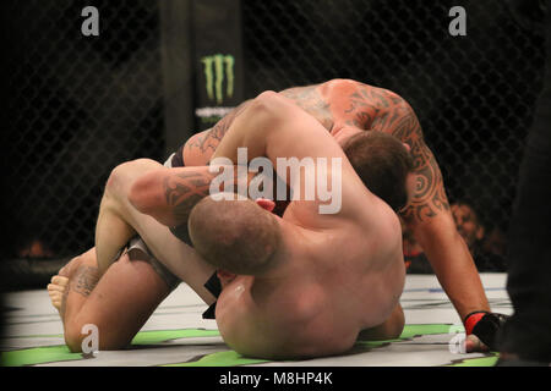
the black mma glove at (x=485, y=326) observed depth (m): 2.89
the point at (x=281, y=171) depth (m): 2.74
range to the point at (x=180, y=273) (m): 3.02
